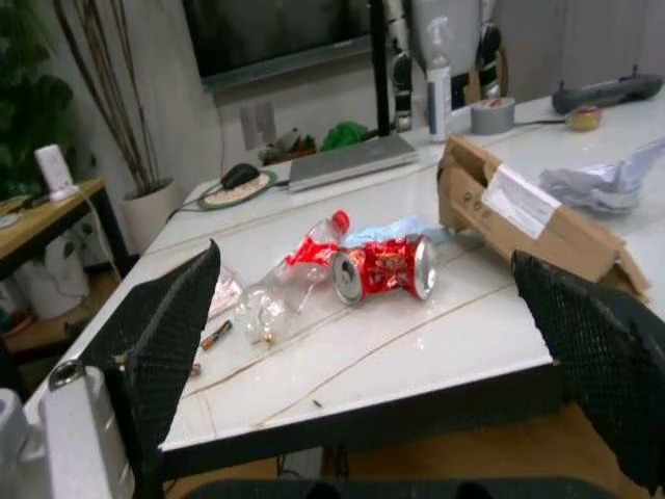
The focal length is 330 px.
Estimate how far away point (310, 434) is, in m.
0.320
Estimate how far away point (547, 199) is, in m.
0.376
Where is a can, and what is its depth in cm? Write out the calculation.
Location: (375, 267)
Opposite edges: (331, 273), (433, 267)
Apparent span = √((433 − 331)² + (273 − 267)²) = 102 px
True span ≈ 12.6 cm
Depth = focal length × true span / apparent span = 330 × 12.6 / 102 = 40.8 cm
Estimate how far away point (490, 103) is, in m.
0.877
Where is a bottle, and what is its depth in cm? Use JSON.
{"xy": [271, 301], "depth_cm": 38.6}
